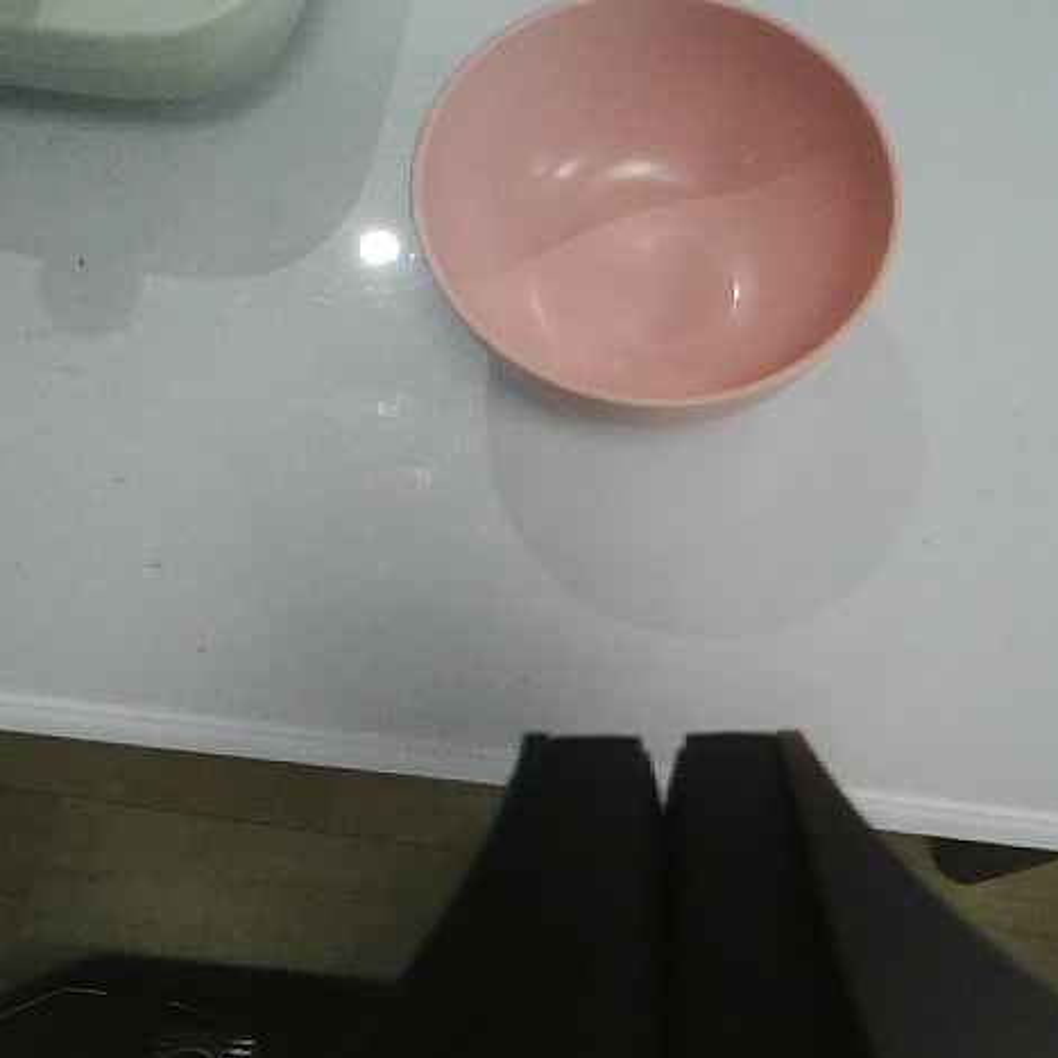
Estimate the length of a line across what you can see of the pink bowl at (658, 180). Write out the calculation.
True size ~ 13.2 cm
Opposite edges: (415, 202), (896, 202)
Size in the image = 896 - 415 = 481 px
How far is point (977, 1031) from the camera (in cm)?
6.7
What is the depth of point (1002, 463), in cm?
34.6
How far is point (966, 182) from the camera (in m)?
0.381
